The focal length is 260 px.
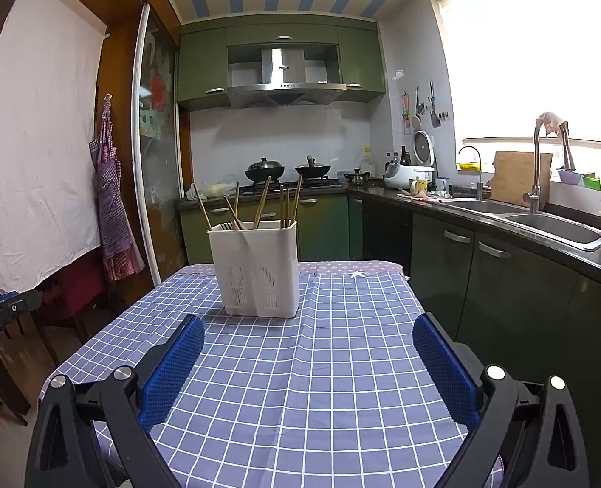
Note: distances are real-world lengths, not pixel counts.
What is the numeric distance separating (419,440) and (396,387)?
0.082 m

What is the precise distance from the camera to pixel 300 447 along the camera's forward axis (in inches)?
7.74

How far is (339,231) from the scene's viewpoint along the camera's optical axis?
201.8 cm

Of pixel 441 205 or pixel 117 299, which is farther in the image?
pixel 117 299

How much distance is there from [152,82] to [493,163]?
6.927 ft

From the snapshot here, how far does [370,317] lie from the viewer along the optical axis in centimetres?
41.8

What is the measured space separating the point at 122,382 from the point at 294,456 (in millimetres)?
208

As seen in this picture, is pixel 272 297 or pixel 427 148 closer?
pixel 272 297

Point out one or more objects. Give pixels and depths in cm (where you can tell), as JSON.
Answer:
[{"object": "tall tap", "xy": [534, 166]}, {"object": "double steel sink", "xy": [549, 225]}, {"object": "blue grid tablecloth", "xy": [307, 369], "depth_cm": 31.2}, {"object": "steel range hood", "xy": [284, 89], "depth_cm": 175.3}, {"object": "bright window", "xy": [541, 60]}, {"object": "dark counter", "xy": [562, 251]}]

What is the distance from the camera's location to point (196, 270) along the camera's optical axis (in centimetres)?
69.6

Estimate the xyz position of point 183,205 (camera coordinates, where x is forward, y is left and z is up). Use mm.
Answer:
(1773, 860, 282)

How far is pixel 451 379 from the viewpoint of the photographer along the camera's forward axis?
0.226 ft

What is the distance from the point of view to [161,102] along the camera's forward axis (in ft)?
4.768

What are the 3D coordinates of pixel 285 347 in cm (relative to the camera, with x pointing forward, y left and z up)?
(36.0, 2.2, -15.0)

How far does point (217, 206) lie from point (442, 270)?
152.1 centimetres

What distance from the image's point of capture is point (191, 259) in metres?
1.906

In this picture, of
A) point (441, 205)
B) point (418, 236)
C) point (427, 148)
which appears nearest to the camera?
point (441, 205)

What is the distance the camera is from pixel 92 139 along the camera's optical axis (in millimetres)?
1052
